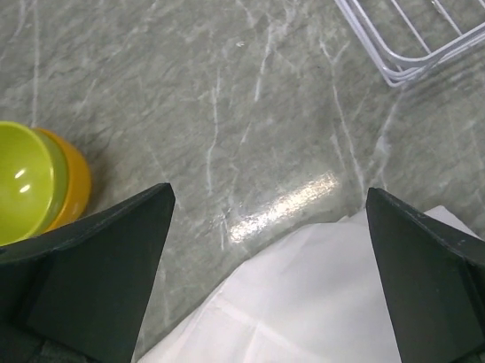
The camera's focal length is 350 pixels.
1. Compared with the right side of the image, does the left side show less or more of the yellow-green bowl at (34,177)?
more
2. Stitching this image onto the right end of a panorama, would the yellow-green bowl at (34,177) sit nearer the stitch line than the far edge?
yes
